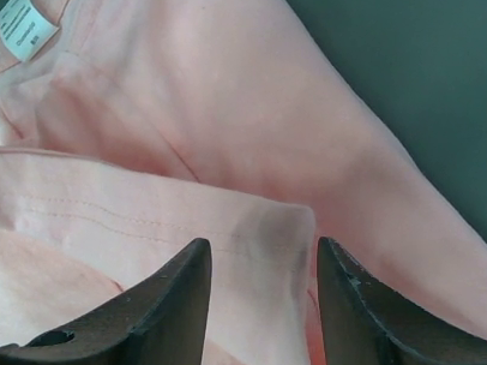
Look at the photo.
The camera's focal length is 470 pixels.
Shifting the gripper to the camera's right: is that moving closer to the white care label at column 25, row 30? no
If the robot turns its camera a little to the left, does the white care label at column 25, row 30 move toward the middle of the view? yes
